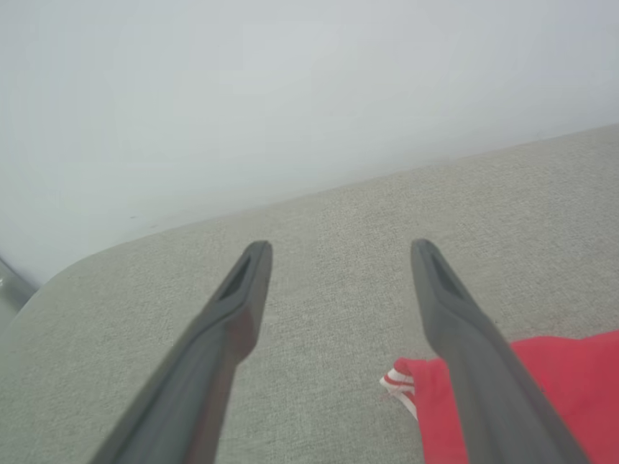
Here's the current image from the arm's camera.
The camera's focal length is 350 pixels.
1. Is the surface at <130, 281> more in the foreground than the surface at <207, 355>?
Nope
2. If I drew a straight line from the surface at <47, 159> to the surface at <130, 281>, how long would it be? Tell me briefly.
Just about 38.4 centimetres.
3. Can you tell me whether the surface at <29, 77> or the surface at <361, 254> is closer to the camera? Tell me briefly.
It looks like the surface at <361, 254> is nearer.
4. Let me know the depth of the surface at <315, 209>. Tell me briefly.
Around 42.1 centimetres.
5. Of the surface at <372, 332> and the surface at <47, 159>, which one is farther from the camera? Tell me briefly.
I think the surface at <47, 159>.
